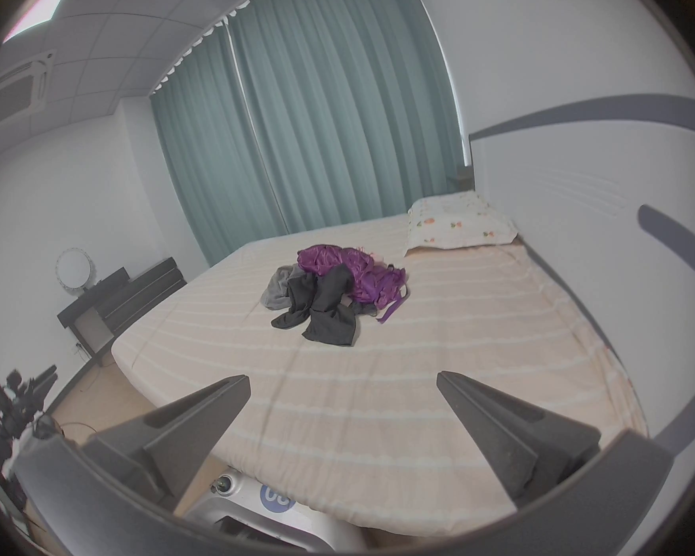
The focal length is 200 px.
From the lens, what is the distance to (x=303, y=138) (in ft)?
4.949

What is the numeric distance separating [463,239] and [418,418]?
64.1 centimetres

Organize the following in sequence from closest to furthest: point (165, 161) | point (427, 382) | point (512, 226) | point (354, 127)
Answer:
point (427, 382) → point (512, 226) → point (354, 127) → point (165, 161)

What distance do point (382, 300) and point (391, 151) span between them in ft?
4.444

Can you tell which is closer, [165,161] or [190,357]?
[190,357]

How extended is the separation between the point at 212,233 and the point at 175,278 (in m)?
0.798

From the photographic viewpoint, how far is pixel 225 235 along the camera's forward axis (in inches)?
91.09

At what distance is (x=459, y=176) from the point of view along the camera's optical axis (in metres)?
1.243

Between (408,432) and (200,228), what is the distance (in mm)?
3110

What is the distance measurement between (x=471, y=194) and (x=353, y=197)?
951mm

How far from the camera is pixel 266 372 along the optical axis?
17.39 inches

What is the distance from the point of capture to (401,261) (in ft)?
2.458

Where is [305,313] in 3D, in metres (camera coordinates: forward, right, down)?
(0.599, -0.125, 0.105)

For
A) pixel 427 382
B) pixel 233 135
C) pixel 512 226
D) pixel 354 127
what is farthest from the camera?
pixel 233 135

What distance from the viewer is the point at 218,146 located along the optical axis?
170.5cm

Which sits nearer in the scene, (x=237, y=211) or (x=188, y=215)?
(x=237, y=211)

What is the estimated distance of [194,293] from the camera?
103.3cm

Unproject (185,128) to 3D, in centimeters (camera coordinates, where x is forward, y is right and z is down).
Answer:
(165.7, -190.8, -177.2)

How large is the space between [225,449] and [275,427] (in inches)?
4.80

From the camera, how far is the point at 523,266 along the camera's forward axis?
20.28 inches

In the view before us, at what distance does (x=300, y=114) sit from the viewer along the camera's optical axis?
1398mm

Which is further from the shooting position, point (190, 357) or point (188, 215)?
point (188, 215)

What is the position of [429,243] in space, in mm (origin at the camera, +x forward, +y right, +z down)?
(745, 312, -130)
